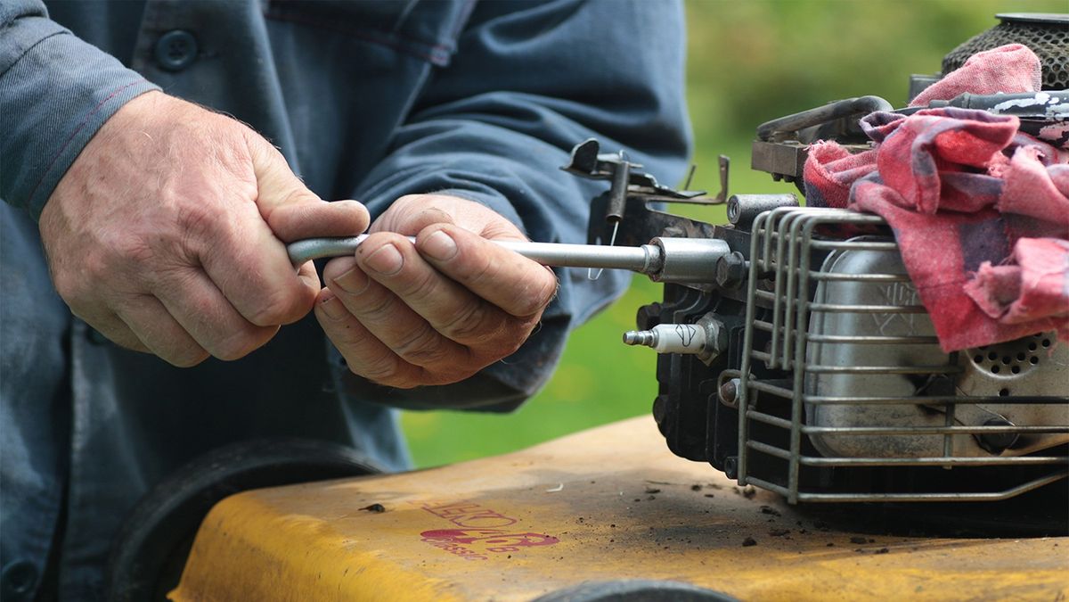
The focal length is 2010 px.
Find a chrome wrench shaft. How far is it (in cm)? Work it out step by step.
Position in the image: (572, 254)
Edges: (287, 248), (729, 251)
Size in pixels = √((729 − 287)² + (251 − 248)²) = 442 px
Actual size ≈ 20.3 cm
Depth = focal length × actual size / size in pixels = 2010 × 20.3 / 442 = 92.3 cm
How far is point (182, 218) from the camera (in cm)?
92.6
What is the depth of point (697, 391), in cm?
96.0
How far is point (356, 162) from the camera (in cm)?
126.8
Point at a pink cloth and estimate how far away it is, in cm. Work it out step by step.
Position in the image: (988, 75)
Edges: (909, 103), (1039, 62)
Size in pixels = √((1039 − 909)² + (103 − 62)²) = 136 px
Actual size ≈ 6.3 cm
Depth = focal length × actual size / size in pixels = 2010 × 6.3 / 136 = 93.1 cm
